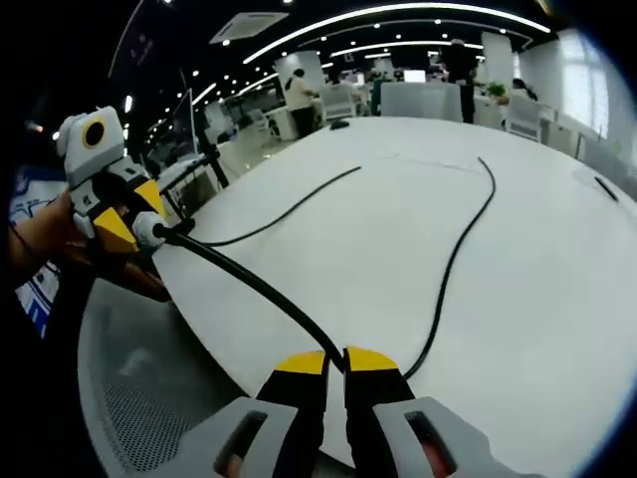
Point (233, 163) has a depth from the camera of 1.911 m.
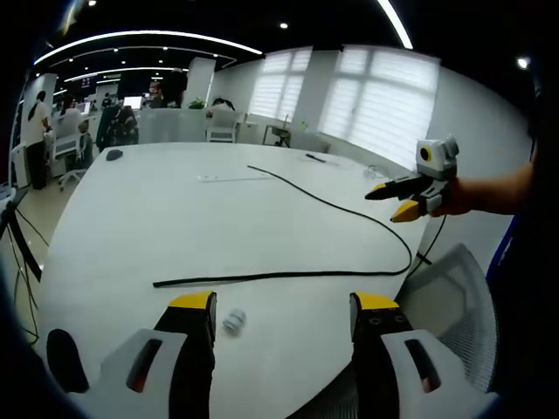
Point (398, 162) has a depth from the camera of 2.164 m.
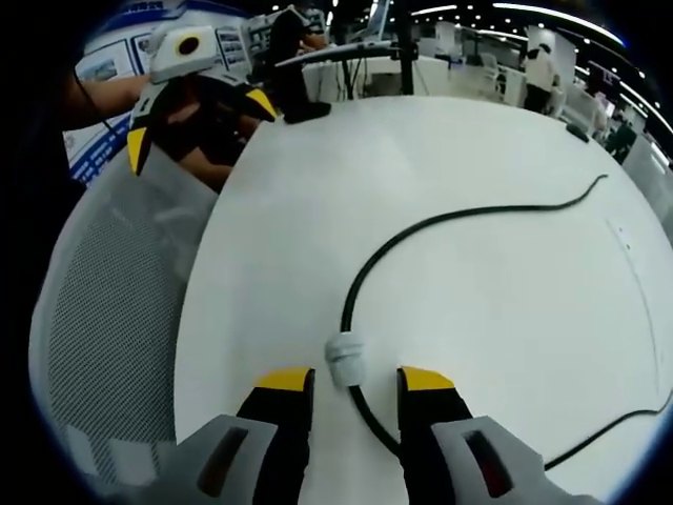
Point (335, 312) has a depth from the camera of 0.156 m.
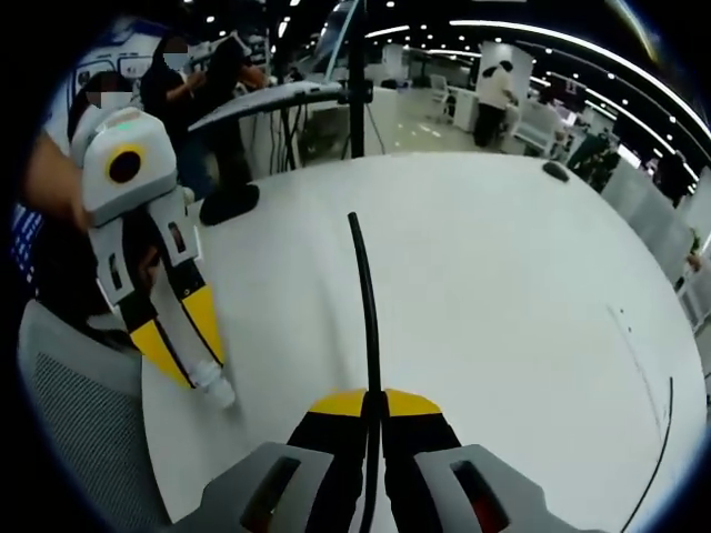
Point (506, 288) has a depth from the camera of 0.225 m.
